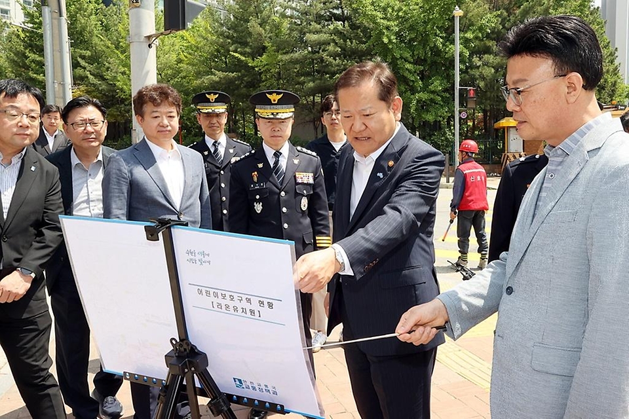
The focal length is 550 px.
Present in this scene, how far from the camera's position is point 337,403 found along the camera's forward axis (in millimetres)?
3682

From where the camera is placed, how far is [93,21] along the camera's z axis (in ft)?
103

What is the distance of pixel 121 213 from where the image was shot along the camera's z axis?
10.3 feet

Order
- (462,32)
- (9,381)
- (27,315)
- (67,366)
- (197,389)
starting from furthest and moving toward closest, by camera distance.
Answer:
1. (462,32)
2. (9,381)
3. (67,366)
4. (27,315)
5. (197,389)

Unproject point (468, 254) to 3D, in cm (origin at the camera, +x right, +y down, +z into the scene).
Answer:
(256, 75, 907)

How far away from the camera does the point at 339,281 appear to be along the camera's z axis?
2.53m

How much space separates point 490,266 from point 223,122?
3581mm

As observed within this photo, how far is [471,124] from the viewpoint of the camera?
30359 millimetres

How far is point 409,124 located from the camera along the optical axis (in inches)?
1045

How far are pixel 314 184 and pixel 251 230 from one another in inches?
23.1

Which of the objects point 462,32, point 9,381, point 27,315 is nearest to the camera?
point 27,315

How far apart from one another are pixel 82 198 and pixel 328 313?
2.08m

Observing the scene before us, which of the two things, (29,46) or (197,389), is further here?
(29,46)

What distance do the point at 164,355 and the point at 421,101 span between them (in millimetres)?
25091

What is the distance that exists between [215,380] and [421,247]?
3.66 ft

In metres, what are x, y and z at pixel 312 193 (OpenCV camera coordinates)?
(-0.01, -0.12, 4.17)

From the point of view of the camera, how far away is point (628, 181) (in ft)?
4.66

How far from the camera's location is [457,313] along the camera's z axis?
192cm

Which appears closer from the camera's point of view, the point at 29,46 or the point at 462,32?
the point at 462,32

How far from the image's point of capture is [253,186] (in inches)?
159

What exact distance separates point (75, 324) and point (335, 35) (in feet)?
80.2

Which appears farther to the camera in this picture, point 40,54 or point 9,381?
point 40,54

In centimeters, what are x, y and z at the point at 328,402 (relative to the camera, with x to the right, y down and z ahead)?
(10, 131, 370)
